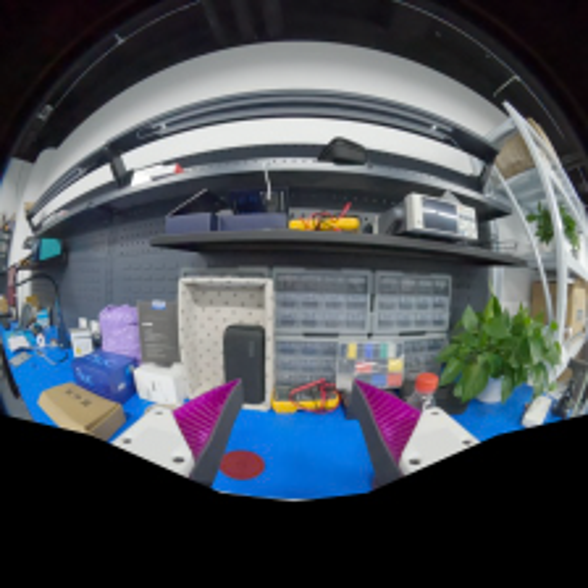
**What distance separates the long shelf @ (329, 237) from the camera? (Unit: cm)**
48.2cm

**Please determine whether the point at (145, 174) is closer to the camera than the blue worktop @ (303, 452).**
nope

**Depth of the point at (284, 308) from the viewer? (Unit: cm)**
63.4cm

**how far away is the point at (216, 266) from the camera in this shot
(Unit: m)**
0.794m

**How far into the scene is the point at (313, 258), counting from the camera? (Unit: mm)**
775mm

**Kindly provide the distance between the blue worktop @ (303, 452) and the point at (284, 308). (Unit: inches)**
15.0in

